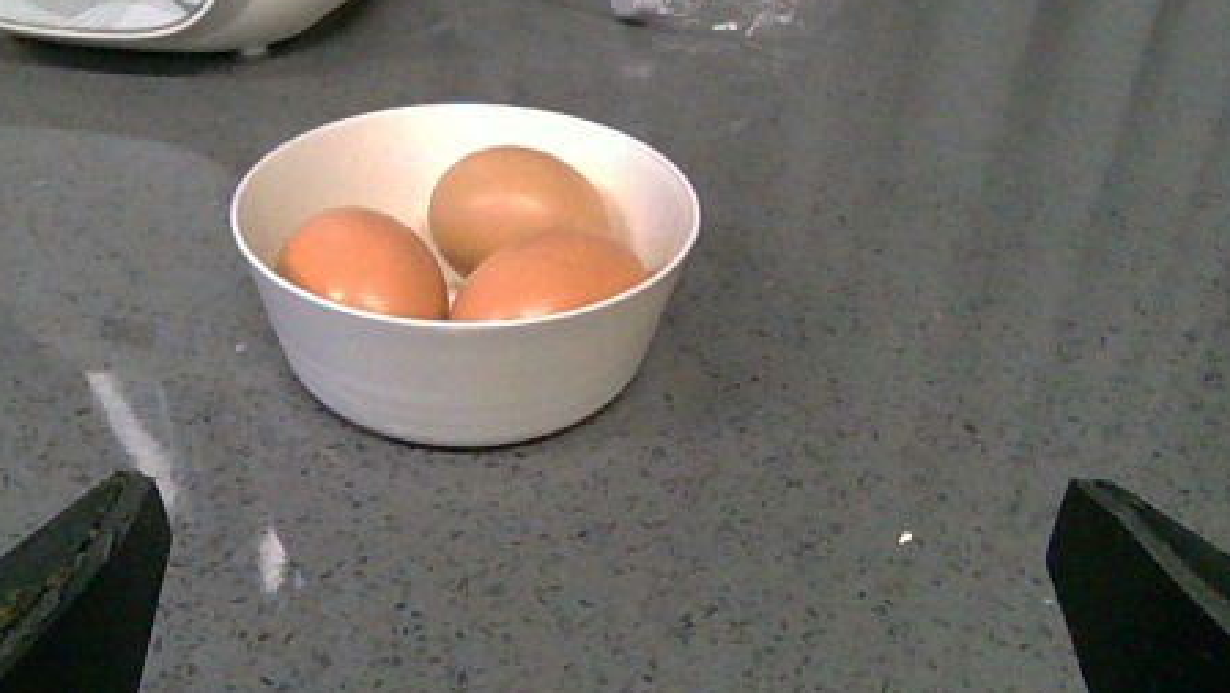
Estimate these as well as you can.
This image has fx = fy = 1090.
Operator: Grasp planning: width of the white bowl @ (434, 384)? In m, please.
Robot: 0.097 metres.
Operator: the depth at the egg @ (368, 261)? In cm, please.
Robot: 26.6 centimetres.
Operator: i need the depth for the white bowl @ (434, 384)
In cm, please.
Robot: 24.6 centimetres.
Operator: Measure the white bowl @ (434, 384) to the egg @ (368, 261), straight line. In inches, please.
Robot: 1.5 inches.
